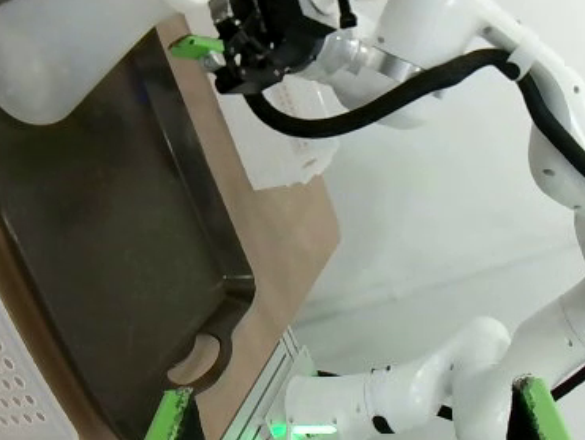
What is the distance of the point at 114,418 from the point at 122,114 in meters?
0.286

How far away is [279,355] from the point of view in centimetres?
105.8

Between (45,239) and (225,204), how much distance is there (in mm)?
295

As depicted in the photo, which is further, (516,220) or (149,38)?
(516,220)

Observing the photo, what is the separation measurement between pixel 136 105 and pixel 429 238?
145.5 centimetres

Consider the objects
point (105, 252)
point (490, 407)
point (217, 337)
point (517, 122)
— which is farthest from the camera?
point (517, 122)

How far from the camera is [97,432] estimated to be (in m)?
0.401

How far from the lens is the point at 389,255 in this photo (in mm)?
1942

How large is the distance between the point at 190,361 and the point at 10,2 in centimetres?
35.3

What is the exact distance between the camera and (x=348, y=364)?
2132 mm

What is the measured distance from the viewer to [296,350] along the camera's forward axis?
1.121 m

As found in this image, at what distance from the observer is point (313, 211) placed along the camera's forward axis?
0.943 m

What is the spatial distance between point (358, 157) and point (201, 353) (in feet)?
4.469

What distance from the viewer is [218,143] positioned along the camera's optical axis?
2.318 ft

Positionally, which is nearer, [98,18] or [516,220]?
[98,18]

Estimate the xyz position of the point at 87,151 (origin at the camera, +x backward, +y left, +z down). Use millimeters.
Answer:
(-476, 178, -59)

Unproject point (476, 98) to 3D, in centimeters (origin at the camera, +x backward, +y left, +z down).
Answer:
(-163.9, -54.9, -36.6)

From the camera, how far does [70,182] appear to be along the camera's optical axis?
17.56 inches

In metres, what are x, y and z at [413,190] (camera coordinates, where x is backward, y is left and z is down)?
(-1.822, -0.389, -0.095)

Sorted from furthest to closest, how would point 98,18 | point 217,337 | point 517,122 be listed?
point 517,122, point 217,337, point 98,18

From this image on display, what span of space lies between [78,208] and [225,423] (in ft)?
0.854

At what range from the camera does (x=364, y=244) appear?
1.952 meters

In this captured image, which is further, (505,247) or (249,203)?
(505,247)
